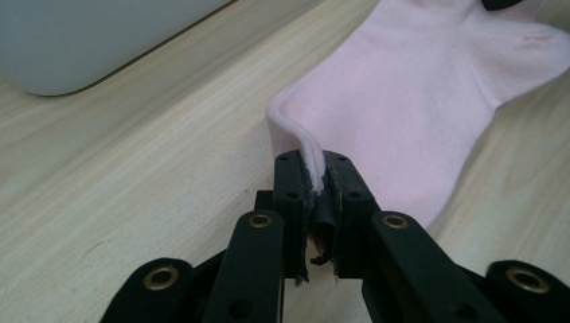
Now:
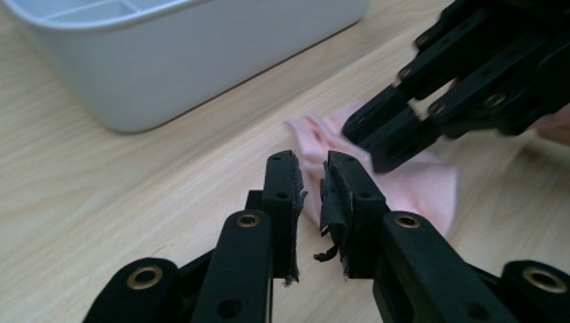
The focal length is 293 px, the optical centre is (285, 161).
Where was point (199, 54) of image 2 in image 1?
out of view
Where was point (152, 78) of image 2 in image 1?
[58, 20]
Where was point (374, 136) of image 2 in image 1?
moved
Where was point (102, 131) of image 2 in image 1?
[18, 95]
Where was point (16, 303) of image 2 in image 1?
out of view
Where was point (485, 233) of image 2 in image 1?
[495, 204]
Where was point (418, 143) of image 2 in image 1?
moved
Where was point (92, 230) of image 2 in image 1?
[7, 228]
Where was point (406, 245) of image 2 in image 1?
on the gripper
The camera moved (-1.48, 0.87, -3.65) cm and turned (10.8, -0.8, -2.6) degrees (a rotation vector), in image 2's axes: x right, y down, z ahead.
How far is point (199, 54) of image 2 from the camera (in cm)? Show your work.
Same point in image 1: out of view, so can't triangulate
Estimated depth ≈ 18.7 cm
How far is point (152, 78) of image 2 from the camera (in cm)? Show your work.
Same point in image 1: (58, 20)
Lens distortion: small
Corrected for the turn = (58, 20) rotated by (-10.8, 0.8, 2.6) degrees = (85, 75)
Shift in x = 85 - 152 = -67 px
Pixels from centre = 85 - 285 = -200 px
Depth = (focal length · move right - pixels from centre · move ahead) / shift = (293 · (-1.48) - (-200) · (-3.65)) / (-67) = (-433.64 - 730) / (-67) = -1163.64 / (-67) = 17.4 cm
